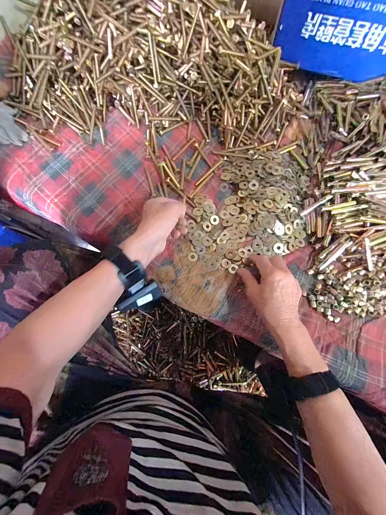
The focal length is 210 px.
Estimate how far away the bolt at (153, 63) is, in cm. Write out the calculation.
Edges: (150, 32), (156, 88)
Real span ≈ 11.7 cm
Span in pixels = sqrt((156 - 150)^2 + (88 - 32)^2) = 56 px
Distance = focal length * real span / span in pixels = 210 * 11.7 / 56 = 43.9 cm
